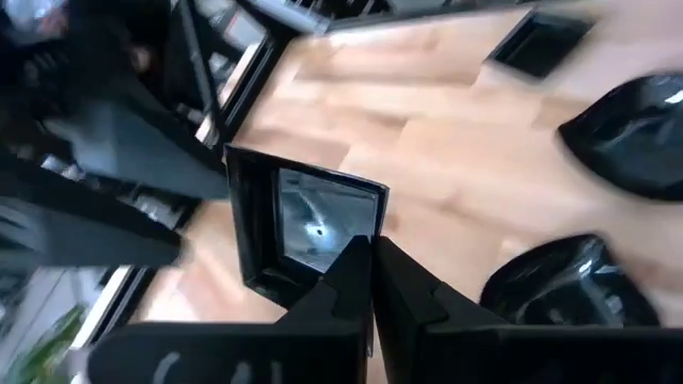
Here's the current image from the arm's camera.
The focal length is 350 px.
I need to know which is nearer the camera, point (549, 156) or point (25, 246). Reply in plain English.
Of point (549, 156) and point (25, 246), nearest the camera position is point (25, 246).
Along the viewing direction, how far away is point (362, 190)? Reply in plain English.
From the look of it, point (362, 190) is 0.113 m from the camera.
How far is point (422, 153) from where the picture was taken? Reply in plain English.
Measured from the camera, point (422, 153) is 0.351 m away.
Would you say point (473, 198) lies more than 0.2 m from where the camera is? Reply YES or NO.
YES
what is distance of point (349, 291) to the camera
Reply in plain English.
In camera coordinates, point (349, 291) has a depth of 0.069 m.
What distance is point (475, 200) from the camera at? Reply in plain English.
Point (475, 200) lies at roughly 0.292 m from the camera.
